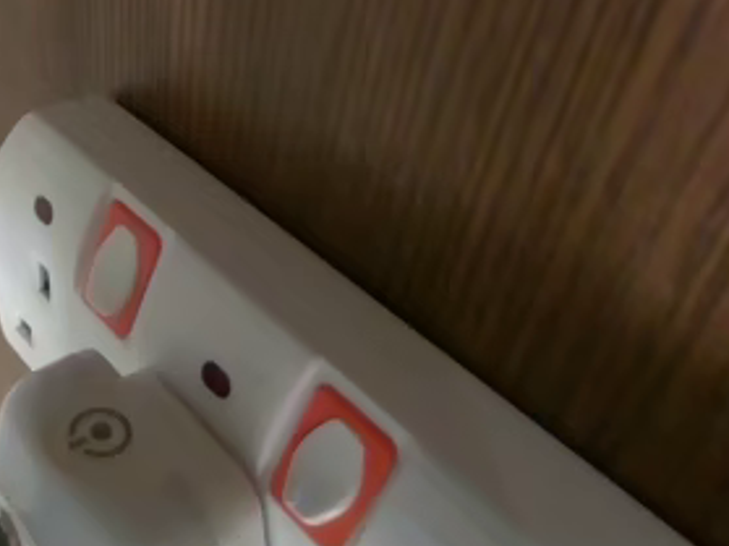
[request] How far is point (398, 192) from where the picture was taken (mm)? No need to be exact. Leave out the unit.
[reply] 132
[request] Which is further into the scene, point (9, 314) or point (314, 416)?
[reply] point (9, 314)
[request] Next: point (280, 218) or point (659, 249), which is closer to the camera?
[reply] point (659, 249)
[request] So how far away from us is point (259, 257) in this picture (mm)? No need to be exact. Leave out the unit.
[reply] 137
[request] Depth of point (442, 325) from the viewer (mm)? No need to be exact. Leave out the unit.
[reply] 135
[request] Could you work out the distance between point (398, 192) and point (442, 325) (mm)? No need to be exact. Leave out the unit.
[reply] 22
